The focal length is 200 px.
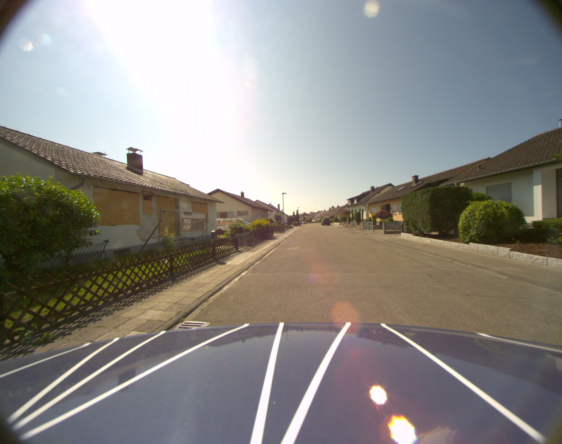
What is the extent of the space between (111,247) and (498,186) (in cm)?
2160

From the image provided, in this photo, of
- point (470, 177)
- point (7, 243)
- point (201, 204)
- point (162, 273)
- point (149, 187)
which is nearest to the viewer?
point (7, 243)

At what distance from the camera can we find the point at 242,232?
13581mm

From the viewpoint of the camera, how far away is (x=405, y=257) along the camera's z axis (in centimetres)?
826

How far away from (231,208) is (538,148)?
1158 inches

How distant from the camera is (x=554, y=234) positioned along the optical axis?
26.9 feet

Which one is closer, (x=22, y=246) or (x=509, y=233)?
(x=22, y=246)

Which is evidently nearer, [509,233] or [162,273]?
[162,273]

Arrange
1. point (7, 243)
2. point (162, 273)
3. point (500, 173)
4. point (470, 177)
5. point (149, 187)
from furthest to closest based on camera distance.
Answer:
point (470, 177) > point (500, 173) > point (149, 187) > point (162, 273) > point (7, 243)

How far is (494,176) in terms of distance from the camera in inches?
443

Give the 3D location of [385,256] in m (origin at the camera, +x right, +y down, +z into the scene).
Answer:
(4.51, 1.41, 8.57)

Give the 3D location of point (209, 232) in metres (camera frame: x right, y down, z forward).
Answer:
(-6.23, 0.68, 17.06)

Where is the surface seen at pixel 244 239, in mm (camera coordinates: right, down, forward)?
(-2468, 1001, 13049)

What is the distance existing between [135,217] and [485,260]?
1497cm

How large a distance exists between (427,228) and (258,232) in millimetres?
12078

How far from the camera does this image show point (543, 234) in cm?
724

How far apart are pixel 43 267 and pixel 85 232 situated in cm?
122

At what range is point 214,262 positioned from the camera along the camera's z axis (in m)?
8.01

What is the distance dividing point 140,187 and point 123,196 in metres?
0.87

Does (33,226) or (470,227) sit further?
(470,227)

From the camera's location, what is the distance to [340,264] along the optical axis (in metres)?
7.35

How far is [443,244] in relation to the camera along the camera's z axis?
9661mm

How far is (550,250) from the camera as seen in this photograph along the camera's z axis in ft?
21.7
